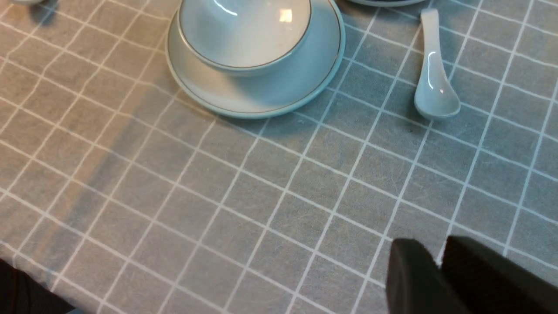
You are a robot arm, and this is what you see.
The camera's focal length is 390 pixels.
What depth would a depth sensor at the camera report for the surface at (349, 127)?
(a) 22 cm
(b) 39 cm
(c) 69 cm
b
Tell me the distance from the camera to the surface at (3, 81).
(a) 195 cm
(b) 91 cm
(c) 42 cm
(d) 20 cm
c
What's the distance to the surface at (381, 216) from the camera position?
(a) 36 cm
(b) 20 cm
a
More than 20 cm between the camera and the surface at (281, 157)?
(a) Yes
(b) No
a
What distance separates the surface at (287, 132) from the camera?
(a) 82 cm
(b) 39 cm
(c) 176 cm
(d) 18 cm
b
